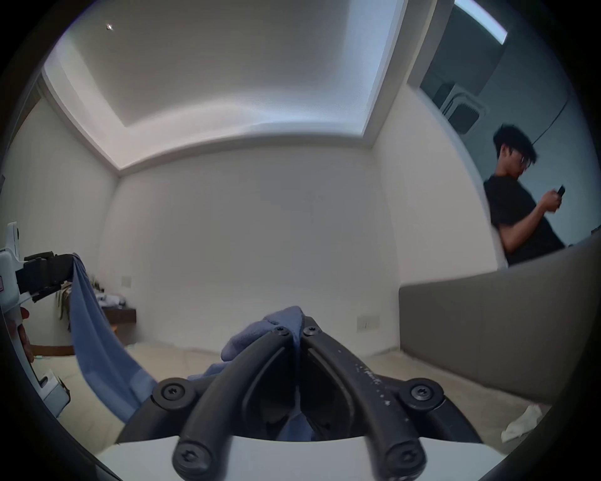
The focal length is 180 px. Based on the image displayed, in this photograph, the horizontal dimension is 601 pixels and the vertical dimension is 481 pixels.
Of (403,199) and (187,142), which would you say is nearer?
(403,199)

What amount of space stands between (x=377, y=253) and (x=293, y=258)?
64.2 cm

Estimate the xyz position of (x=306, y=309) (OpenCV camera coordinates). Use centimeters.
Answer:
(4.3, 47.4, 116.6)

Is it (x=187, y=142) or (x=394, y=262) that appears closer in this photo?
(x=394, y=262)

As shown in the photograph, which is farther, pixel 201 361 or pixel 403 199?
pixel 403 199

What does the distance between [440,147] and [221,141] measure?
1.79 metres

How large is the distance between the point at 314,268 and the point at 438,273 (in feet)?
2.68

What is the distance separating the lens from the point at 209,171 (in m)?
1.50

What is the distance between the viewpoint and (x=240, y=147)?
1561 mm

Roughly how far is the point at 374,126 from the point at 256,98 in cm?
111.6

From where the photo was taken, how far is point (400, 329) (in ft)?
3.49

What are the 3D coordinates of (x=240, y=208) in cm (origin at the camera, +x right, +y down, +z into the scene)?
(-48.9, -26.3, 137.7)

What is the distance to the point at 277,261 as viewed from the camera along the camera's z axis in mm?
1261

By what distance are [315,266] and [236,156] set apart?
4.198 ft

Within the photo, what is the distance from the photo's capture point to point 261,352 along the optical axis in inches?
2.68

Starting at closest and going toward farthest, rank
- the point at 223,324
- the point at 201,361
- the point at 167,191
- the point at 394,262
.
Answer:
the point at 201,361
the point at 223,324
the point at 394,262
the point at 167,191

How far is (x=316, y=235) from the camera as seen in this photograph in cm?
131.9

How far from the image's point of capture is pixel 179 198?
141.0cm

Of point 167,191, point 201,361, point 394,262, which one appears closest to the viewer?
point 201,361

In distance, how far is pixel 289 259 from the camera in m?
1.26

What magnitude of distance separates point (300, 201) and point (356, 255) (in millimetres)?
609

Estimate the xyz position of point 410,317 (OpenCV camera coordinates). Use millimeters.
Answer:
(730, 507, 970)

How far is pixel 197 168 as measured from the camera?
1509 mm
